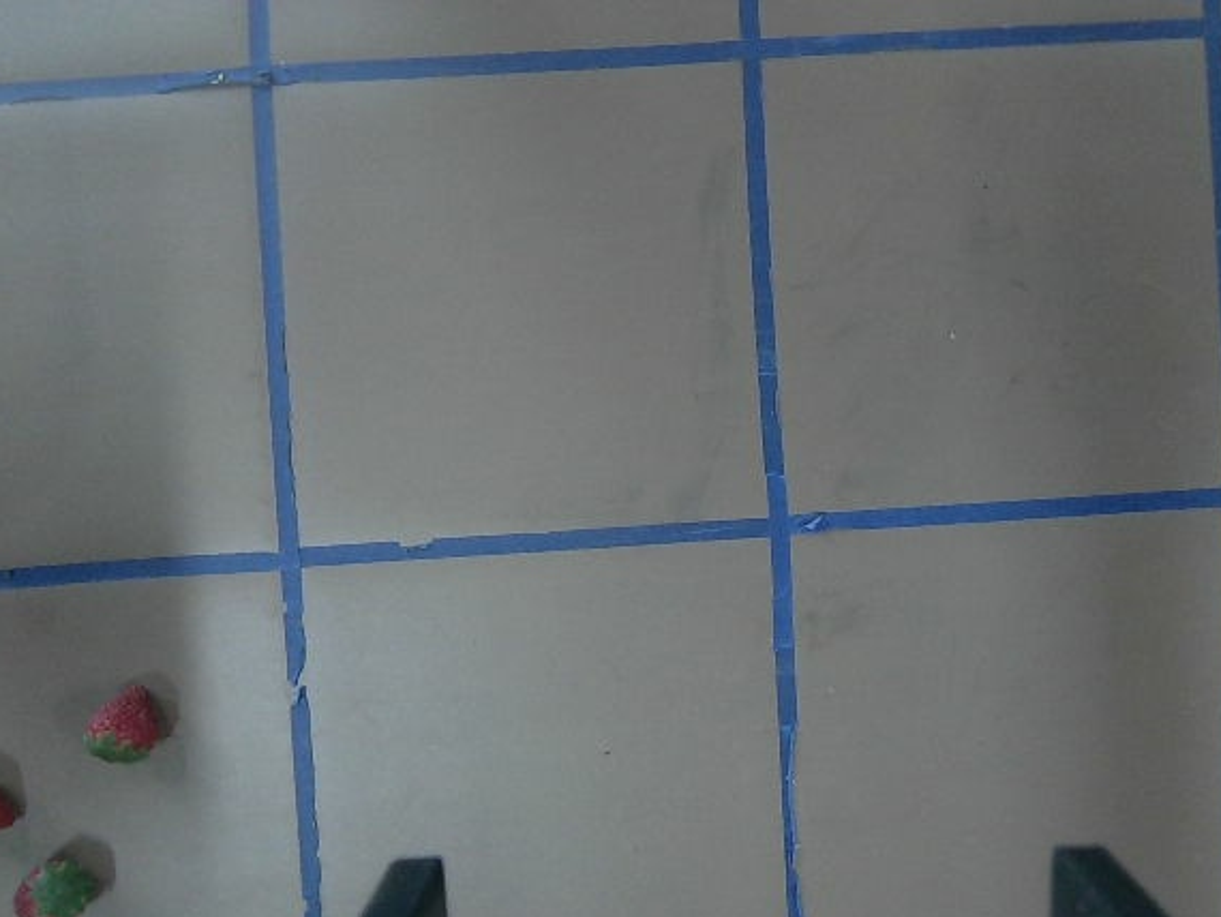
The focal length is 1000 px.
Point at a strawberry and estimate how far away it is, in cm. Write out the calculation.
Pixel: (123, 729)
Edges: (103, 705), (149, 751)
Apparent size = sqrt((149 - 103)^2 + (751 - 705)^2) = 65 px
True size ≈ 3.0 cm
Depth = focal length * true size / apparent size = 1000 * 3.0 / 65 = 46.2 cm
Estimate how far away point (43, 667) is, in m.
0.491
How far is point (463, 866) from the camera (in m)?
0.499
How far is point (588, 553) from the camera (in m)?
0.498
